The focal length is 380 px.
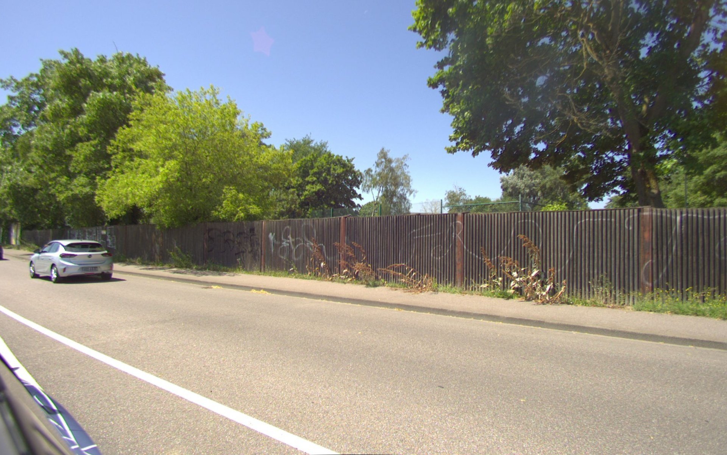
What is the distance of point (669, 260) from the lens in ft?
24.8

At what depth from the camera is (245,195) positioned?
54.3 feet

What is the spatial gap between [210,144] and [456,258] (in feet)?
41.6

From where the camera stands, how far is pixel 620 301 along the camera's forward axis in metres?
7.90

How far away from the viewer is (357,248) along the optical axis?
12001 millimetres

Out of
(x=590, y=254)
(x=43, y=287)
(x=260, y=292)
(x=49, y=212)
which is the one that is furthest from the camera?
(x=49, y=212)

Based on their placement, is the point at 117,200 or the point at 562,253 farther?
the point at 117,200

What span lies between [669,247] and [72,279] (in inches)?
624

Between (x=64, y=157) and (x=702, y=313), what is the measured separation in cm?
2944

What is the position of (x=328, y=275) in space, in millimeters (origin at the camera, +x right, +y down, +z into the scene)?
(-955, 1589, 12427)

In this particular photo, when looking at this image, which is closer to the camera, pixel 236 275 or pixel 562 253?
pixel 562 253

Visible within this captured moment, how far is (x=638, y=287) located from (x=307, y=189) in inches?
2250

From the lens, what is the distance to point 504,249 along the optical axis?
31.0 ft

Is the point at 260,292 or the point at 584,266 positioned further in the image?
the point at 260,292

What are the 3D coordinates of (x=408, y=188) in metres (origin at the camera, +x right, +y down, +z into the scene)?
(10.49, -7.63, 78.75)

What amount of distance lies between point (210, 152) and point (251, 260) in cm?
540

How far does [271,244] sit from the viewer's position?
570 inches

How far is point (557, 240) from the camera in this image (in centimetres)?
876

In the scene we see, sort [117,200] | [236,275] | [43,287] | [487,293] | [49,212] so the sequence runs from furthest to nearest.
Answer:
[49,212]
[117,200]
[236,275]
[43,287]
[487,293]

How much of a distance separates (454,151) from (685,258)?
33.3 feet

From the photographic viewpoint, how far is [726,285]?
7.11 meters

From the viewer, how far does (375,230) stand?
11.7m

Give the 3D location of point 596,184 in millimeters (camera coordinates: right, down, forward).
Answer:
(12044, -2069, 19074)
